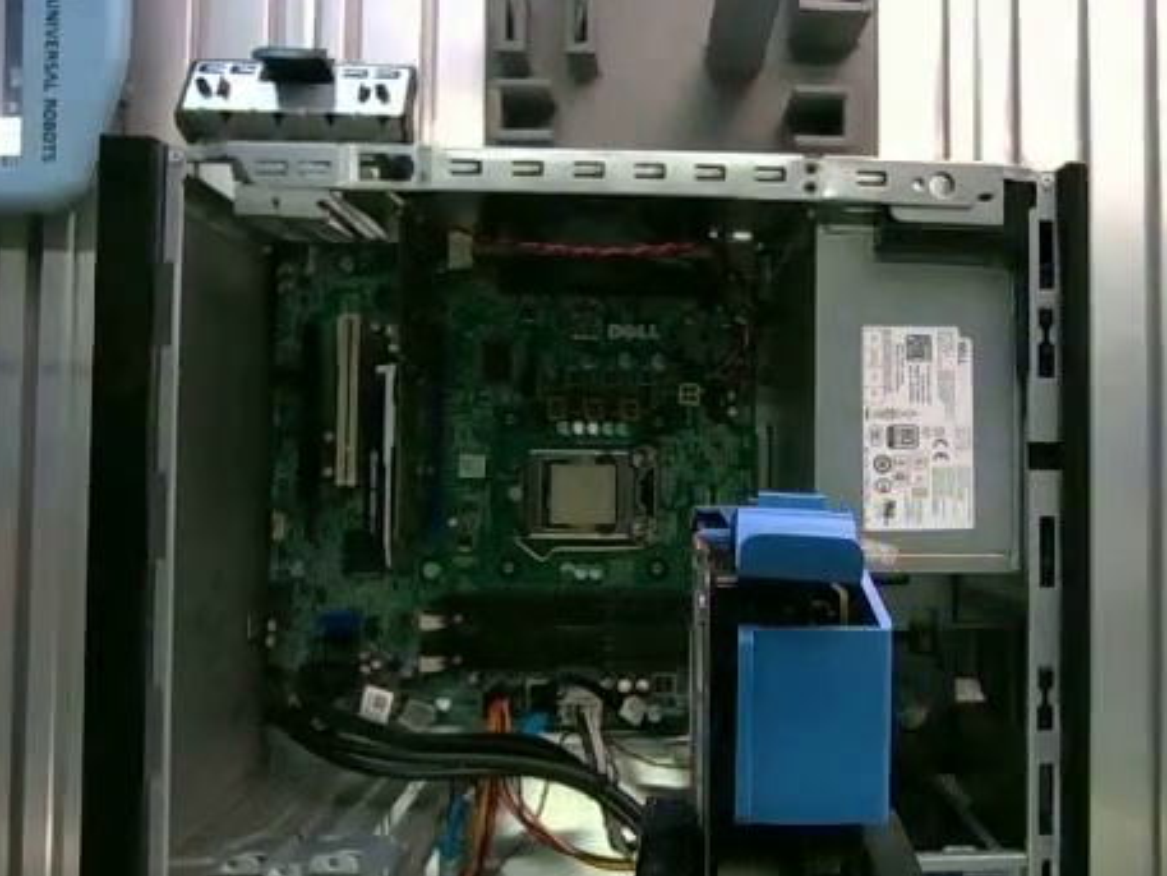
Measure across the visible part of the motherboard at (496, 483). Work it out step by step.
Real size ≈ 24.0 cm
Edge pixels: (273, 476), (750, 491)
Size in pixels = sqrt((750 - 273)^2 + (491 - 476)^2) = 477 px
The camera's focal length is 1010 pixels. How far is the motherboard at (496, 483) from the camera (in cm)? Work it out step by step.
Depth = focal length * real size / size in pixels = 1010 * 24.0 / 477 = 50.8 cm
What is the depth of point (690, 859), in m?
0.136
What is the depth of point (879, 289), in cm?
38.5
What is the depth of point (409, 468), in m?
0.455
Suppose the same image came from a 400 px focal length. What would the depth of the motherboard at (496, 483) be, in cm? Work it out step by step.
Depth = focal length * real size / size in pixels = 400 * 24.0 / 477 = 20.1 cm
